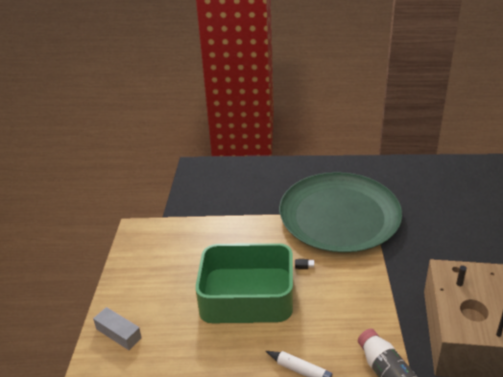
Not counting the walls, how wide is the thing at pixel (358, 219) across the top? 22.9 cm.
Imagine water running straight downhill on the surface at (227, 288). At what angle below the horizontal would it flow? 0 degrees.
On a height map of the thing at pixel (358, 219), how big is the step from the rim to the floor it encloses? 1.8 cm.
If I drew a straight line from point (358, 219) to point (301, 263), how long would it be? 16.6 cm.
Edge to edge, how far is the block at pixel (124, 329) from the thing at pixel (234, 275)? 8.9 cm.
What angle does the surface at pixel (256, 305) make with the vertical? 0 degrees.
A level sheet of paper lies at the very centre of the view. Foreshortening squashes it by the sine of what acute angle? 37 degrees.
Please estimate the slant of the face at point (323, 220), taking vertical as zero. 90 degrees.
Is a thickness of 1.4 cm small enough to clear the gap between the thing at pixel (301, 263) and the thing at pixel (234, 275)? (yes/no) No.
